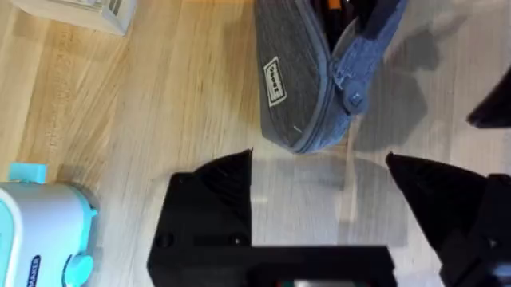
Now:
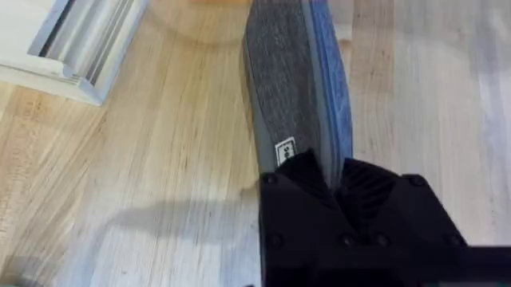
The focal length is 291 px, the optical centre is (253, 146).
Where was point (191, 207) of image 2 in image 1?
[207, 126]
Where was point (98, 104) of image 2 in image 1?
[121, 33]
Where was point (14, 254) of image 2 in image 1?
[64, 163]
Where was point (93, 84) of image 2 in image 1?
[115, 13]
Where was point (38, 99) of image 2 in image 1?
[70, 32]
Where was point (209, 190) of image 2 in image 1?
[223, 111]
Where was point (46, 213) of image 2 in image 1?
[86, 130]
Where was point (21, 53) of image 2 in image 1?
out of view
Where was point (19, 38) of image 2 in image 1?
out of view
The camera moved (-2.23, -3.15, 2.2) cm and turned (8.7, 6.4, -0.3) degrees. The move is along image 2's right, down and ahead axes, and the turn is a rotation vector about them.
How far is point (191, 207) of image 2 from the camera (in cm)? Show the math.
Match in image 1: (207, 126)
Lens distortion: small
Without the rotation = (207, 126) rotated by (-8.7, -6.4, 0.3) degrees = (173, 170)
Parallax in y = 170 - 207 = -37 px
Pixels from centre = 170 - 146 = 24 px
Depth = (focal length · move down - pixels from centre · move ahead) / parallax = (291 · (-3.15) - 24 · 2.2) / (-37) = (-916.65 - 52.8) / (-37) = -969.45 / (-37) = 26.2 cm
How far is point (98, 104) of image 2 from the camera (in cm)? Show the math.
Match in image 1: (121, 33)
Lens distortion: small
Without the rotation = (121, 33) rotated by (-8.7, -6.4, 0.3) degrees = (88, 76)
Parallax in y = 76 - 104 = -28 px
Pixels from centre = 76 - 146 = -70 px
Depth = (focal length · move down - pixels from centre · move ahead) / parallax = (291 · (-3.15) - (-70) · 2.2) / (-28) = (-916.65 - (-154)) / (-28) = -762.65 / (-28) = 27.2 cm
